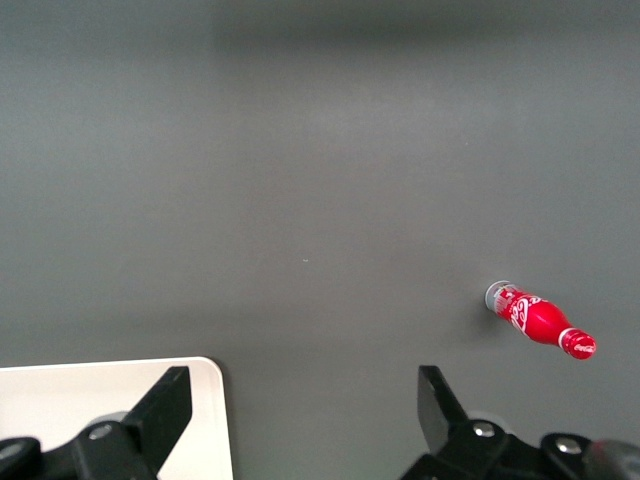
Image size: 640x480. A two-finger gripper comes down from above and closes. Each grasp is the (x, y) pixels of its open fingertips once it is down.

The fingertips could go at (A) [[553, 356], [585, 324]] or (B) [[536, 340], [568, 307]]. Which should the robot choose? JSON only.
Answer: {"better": "A", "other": "slips"}

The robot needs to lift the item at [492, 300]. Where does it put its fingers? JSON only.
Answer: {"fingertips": [[551, 360], [572, 311]]}

